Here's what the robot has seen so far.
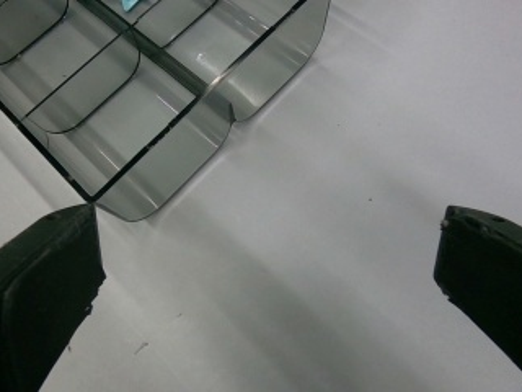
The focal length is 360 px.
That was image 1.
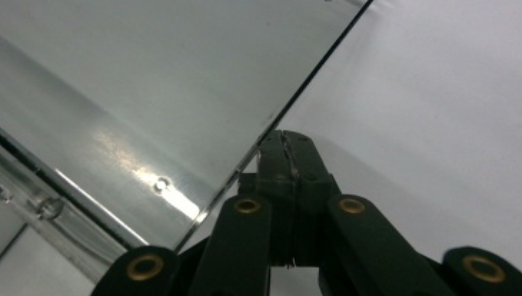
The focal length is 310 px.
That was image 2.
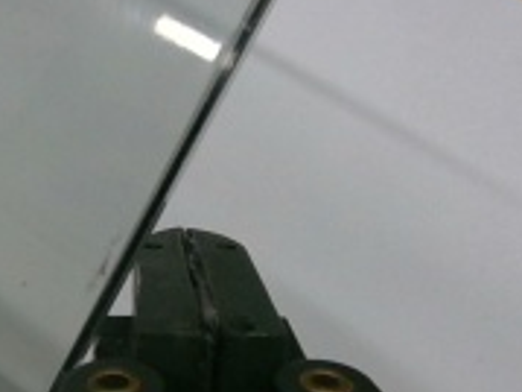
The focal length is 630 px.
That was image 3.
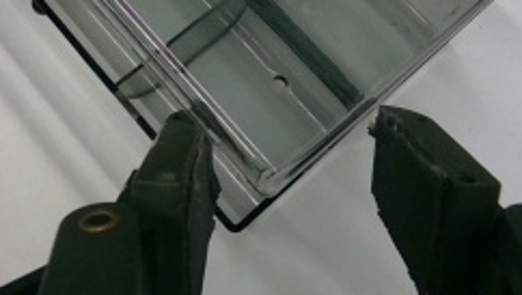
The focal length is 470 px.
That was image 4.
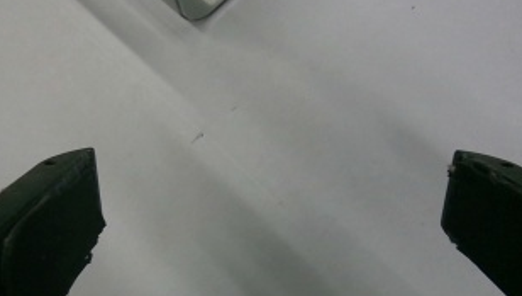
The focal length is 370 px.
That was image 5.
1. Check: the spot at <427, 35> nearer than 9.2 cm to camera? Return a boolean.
False
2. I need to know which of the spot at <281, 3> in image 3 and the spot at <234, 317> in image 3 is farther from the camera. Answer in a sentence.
That's the spot at <281, 3> in image 3.
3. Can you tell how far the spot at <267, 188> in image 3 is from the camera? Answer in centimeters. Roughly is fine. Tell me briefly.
Around 19 cm.
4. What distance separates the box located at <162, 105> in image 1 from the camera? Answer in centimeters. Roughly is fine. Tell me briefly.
Maybe 17 cm.
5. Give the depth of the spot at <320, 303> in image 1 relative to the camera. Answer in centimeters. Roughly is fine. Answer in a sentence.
I'd say 14 cm.
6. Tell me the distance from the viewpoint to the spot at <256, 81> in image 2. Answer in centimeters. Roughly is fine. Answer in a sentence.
The spot at <256, 81> in image 2 sits about 12 cm away.
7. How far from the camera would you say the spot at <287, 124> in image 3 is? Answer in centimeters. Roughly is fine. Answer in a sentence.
Its depth is about 20 cm.
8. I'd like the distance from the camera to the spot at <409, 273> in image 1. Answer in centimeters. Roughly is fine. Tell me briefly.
Estimated at 14 cm.
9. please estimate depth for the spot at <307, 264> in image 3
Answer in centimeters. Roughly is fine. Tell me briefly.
Around 18 cm.
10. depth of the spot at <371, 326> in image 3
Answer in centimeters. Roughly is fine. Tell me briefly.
Depth: 17 cm.
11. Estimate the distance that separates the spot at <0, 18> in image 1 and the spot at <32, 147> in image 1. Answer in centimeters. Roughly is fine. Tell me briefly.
Close to 9 cm.
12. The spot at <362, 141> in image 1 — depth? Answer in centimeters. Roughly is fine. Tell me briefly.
16 cm.
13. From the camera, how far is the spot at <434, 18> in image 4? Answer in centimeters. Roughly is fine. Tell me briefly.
19 cm.
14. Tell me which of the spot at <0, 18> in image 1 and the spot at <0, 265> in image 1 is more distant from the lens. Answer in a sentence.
It would be the spot at <0, 18> in image 1.
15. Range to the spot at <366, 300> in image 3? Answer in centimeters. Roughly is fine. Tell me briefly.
Depth: 18 cm.
